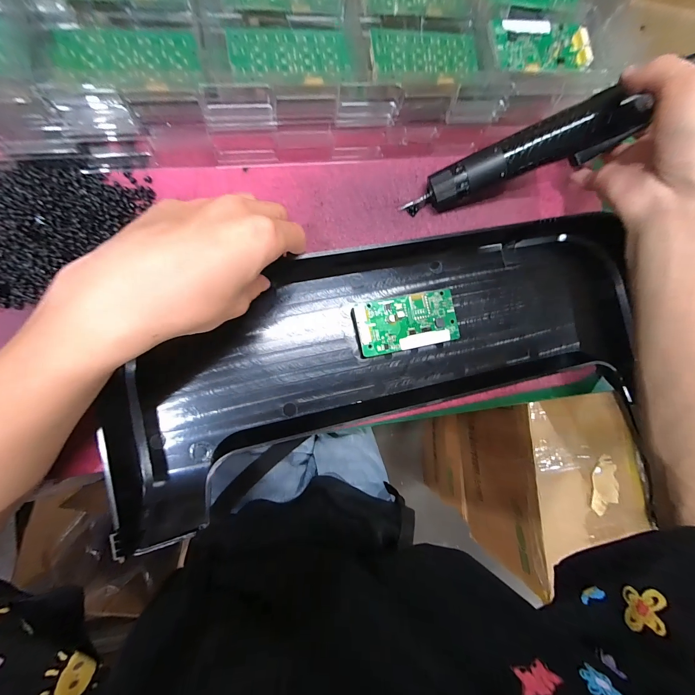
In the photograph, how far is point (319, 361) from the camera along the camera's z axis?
27.5 cm

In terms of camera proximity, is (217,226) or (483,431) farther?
(483,431)

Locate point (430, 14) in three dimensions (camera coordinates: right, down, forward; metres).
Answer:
(0.073, -0.293, 0.274)

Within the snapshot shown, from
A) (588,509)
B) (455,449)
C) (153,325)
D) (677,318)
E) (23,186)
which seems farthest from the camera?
(455,449)

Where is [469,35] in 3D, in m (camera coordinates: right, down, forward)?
(0.108, -0.276, 0.275)

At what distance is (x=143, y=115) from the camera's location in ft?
0.76

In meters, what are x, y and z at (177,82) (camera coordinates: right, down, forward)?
(-0.126, -0.197, 0.232)

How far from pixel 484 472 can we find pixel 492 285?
580mm

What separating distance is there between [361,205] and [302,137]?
76 mm

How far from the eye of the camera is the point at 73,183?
247 millimetres

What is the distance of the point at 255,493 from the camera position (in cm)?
40.5

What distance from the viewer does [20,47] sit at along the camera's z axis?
21.6 centimetres

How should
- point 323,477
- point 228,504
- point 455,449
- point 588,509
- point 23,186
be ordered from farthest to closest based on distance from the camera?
point 455,449
point 588,509
point 323,477
point 228,504
point 23,186

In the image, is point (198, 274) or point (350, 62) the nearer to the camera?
point (198, 274)

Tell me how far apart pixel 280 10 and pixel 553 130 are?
24.1 cm

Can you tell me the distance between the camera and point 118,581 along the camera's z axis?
2.348ft

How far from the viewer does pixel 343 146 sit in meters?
0.29

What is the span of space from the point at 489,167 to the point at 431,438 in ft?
2.87

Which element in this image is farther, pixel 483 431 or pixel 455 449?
pixel 455 449

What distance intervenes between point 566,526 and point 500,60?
2.366 feet

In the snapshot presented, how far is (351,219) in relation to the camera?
293 mm

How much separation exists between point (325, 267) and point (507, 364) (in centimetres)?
20.1

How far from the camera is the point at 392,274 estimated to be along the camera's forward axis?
0.29 meters
